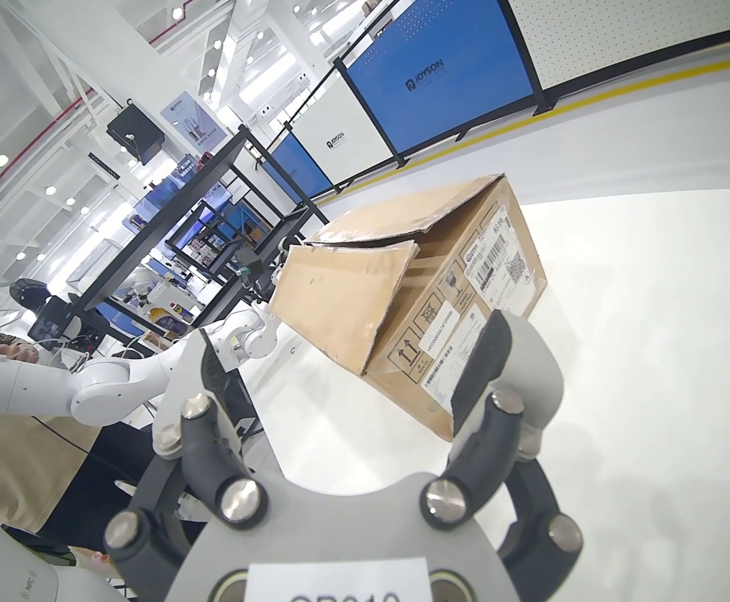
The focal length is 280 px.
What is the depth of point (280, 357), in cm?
67.9
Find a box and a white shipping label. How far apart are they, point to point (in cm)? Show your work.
Box: at (396, 289), depth ~ 23.0 cm
White shipping label: at (439, 381), depth ~ 27.6 cm
Difference across the image ~ 10.2 cm
Depth difference = 27.6 - 23.0 = 4.6 cm
Distance = sqrt(difference across the image**2 + depth difference**2) = sqrt(10.2**2 + 4.6**2) = 11.2 cm
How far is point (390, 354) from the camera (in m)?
0.237
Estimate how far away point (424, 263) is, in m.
0.275
